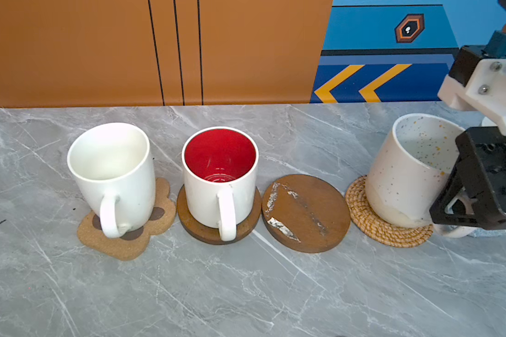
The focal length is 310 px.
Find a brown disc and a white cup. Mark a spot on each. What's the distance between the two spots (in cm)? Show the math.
Brown disc: at (305, 211), depth ≈ 38.8 cm
White cup: at (108, 155), depth ≈ 35.3 cm
Gap across the image ≈ 24.2 cm
Depth gap = 38.8 - 35.3 = 3.5 cm
Straight-line distance = √(gap across the image² + depth gap²) = √(24.2² + 3.5²) = 24.5 cm
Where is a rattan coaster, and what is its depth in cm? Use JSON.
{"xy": [403, 237], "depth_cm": 37.0}
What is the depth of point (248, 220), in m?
0.379
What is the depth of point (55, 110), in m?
0.544
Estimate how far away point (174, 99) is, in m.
0.578
